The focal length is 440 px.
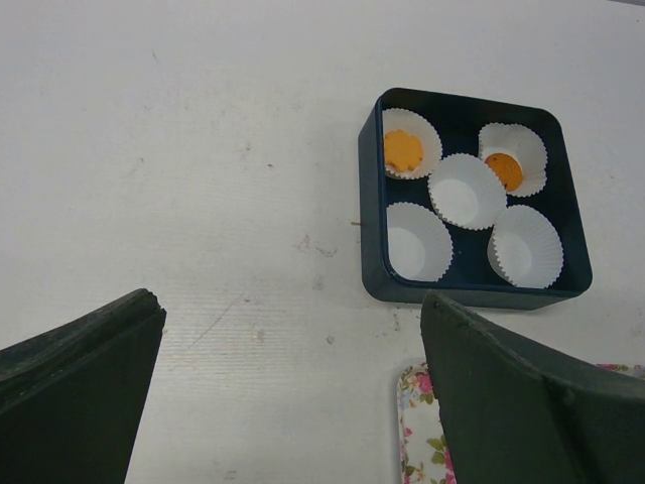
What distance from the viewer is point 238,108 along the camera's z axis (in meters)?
0.421

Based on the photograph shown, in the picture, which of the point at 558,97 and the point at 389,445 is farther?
the point at 558,97

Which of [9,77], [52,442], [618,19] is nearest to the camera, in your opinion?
[52,442]

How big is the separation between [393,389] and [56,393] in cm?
31.2

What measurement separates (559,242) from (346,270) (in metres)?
0.200

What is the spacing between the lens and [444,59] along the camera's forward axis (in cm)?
50.1

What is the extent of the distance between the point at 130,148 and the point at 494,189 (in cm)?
34.0

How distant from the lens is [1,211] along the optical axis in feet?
1.116

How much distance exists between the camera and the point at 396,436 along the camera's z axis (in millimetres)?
348

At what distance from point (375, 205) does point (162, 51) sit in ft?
0.863

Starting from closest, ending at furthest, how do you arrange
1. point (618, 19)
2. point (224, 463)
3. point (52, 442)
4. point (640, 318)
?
point (52, 442) < point (224, 463) < point (640, 318) < point (618, 19)

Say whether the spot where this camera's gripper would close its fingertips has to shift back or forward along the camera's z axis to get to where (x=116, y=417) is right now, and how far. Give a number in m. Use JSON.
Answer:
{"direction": "back", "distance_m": 0.038}

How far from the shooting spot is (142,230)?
36.0 cm

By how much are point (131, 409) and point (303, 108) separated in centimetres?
36.7

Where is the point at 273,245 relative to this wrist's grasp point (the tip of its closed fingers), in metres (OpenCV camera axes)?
(-0.031, -0.016, 0.232)

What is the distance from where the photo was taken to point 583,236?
1.265 ft

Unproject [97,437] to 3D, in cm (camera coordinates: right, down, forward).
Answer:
(-5.4, 4.7, 10.0)

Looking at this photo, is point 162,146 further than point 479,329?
Yes

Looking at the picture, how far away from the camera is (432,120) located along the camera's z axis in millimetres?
441

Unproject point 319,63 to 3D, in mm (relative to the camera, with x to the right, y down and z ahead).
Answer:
(-3, -189, 462)

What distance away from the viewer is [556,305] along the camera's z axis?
42.3 cm

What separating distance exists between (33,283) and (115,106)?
0.574ft

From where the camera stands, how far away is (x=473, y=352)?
104 millimetres

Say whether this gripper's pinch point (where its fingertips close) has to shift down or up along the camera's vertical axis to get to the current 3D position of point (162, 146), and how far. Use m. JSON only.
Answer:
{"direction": "up", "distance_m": 0.105}

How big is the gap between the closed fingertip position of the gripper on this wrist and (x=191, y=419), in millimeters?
222

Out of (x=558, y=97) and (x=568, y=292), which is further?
(x=558, y=97)

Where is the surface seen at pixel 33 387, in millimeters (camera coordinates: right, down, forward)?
(-53, 27, 77)
